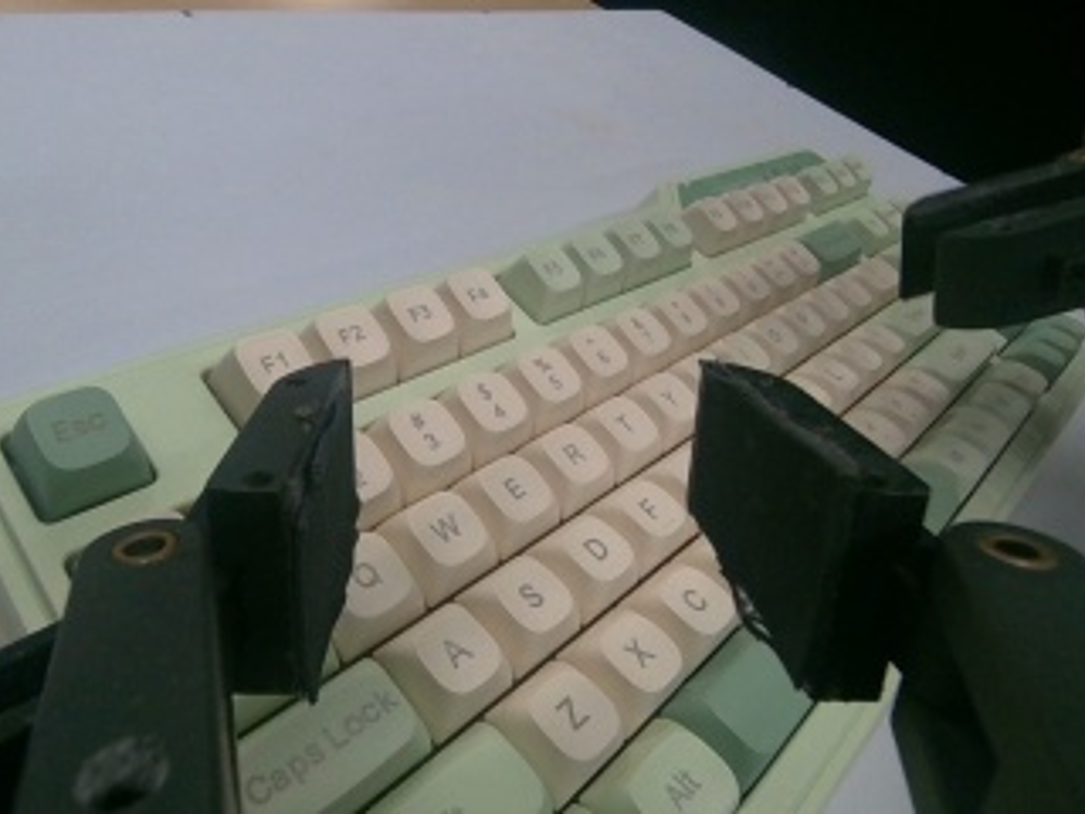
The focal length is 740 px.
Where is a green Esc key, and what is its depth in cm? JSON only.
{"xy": [72, 449], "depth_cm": 11.9}
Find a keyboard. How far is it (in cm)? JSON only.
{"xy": [554, 683], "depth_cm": 12.1}
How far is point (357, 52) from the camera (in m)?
0.361
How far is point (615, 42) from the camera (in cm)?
48.0
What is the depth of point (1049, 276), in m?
0.159
